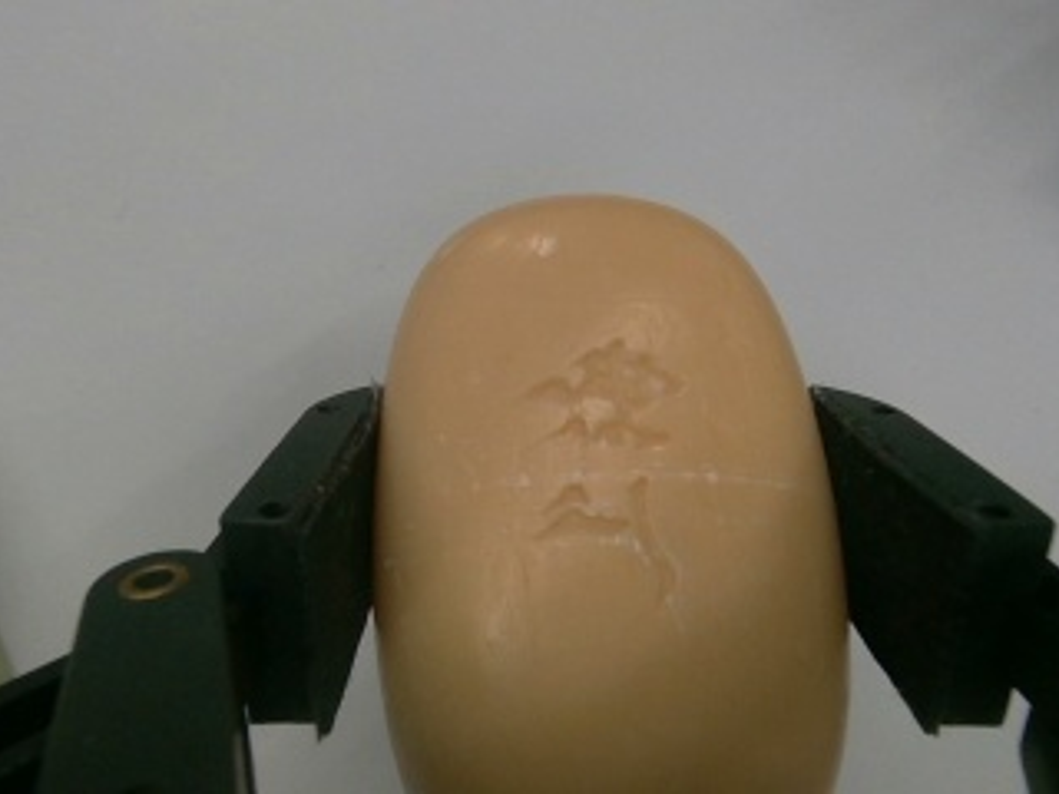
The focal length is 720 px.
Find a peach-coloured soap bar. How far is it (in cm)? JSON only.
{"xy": [610, 557], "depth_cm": 7.3}
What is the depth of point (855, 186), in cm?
20.6
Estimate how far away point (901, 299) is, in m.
0.188
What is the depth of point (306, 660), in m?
0.069
